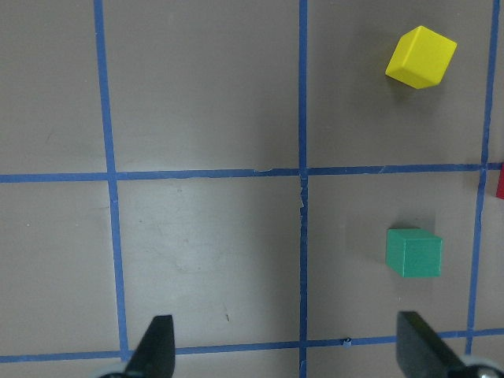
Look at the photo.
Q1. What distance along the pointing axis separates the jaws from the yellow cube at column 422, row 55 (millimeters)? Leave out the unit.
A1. 267

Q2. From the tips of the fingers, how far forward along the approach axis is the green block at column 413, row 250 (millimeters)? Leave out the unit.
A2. 279

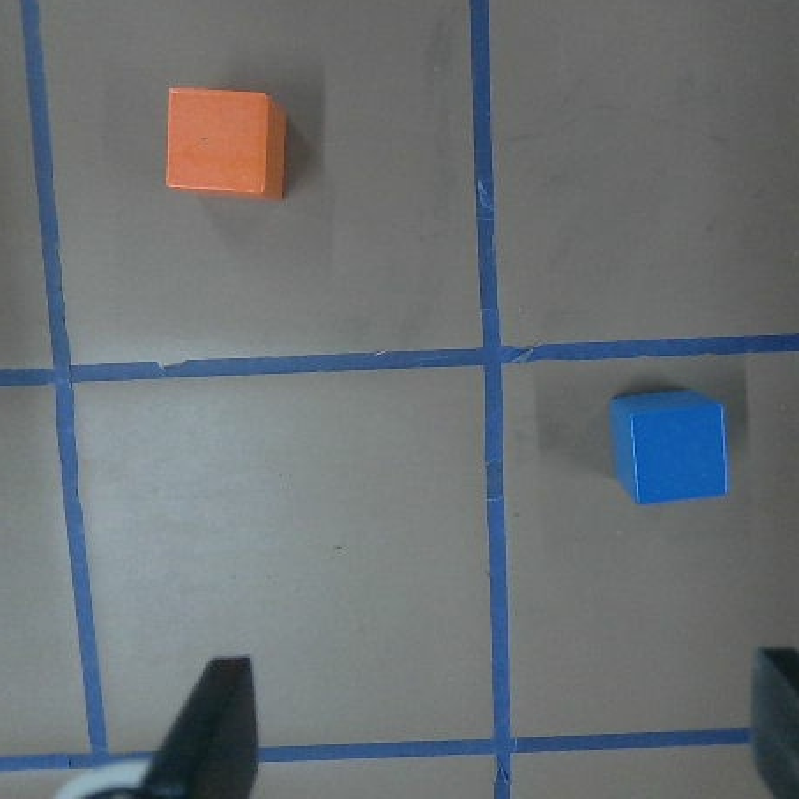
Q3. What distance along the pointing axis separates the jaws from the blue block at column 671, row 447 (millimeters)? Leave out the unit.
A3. 261

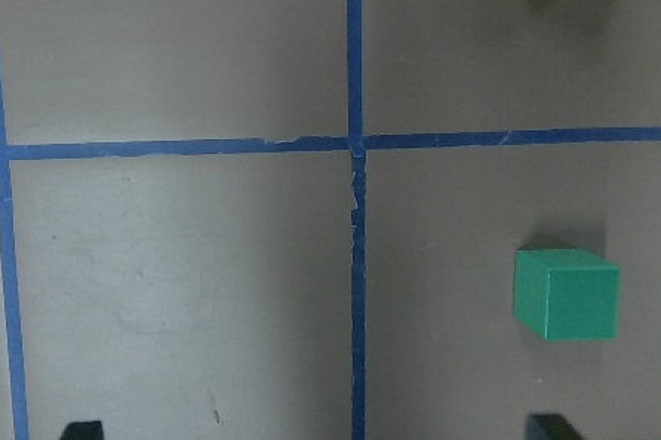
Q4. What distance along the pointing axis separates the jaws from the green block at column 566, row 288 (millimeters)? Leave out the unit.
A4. 280

